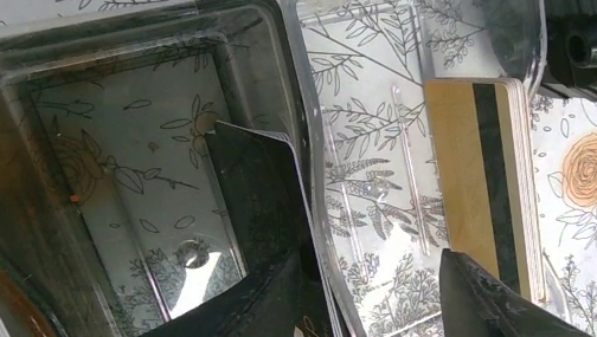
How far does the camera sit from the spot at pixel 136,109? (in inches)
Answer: 7.3 inches.
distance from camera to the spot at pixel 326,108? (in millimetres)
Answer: 204 millimetres.
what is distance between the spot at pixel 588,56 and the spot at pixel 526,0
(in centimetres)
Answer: 2.9 centimetres.
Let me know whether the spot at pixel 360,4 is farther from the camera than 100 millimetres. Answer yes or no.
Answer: Yes.
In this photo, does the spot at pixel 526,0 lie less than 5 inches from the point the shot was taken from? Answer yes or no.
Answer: No.
